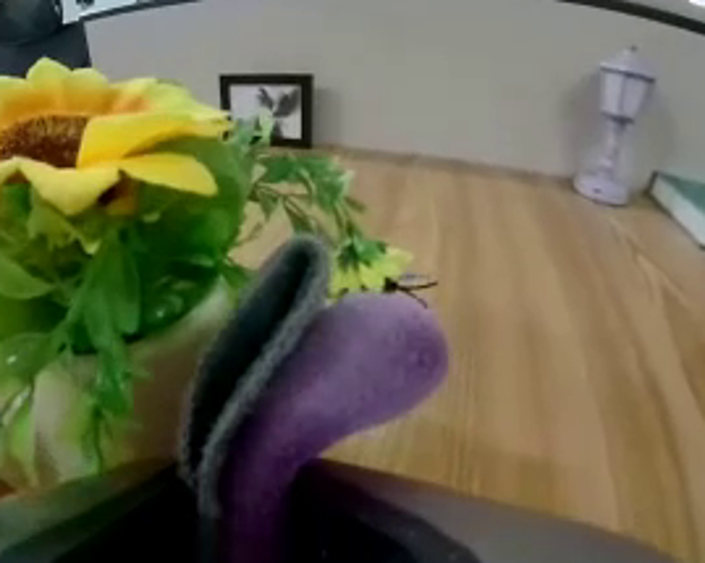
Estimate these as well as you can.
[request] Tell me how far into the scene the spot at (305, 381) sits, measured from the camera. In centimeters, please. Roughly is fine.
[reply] 9 cm.
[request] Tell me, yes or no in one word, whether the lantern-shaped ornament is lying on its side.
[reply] No
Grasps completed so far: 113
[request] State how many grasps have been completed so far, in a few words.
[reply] 113 grasps
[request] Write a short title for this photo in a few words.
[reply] Sunflower beside a fuzzy purple gripper
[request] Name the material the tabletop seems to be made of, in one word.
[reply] Wood
